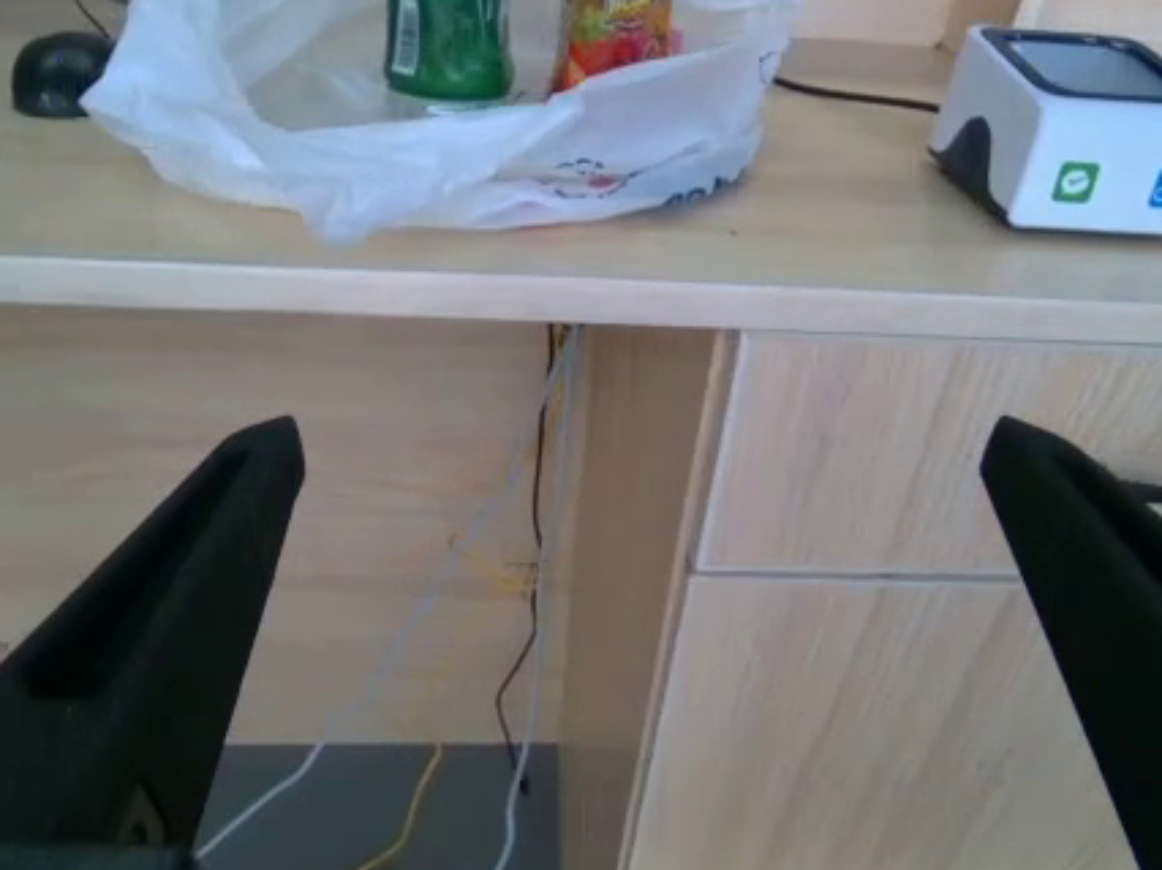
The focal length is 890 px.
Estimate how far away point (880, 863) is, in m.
0.626
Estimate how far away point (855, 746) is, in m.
0.548
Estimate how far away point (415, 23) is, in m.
0.436
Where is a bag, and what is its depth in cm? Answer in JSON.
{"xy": [395, 153], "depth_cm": 29.7}
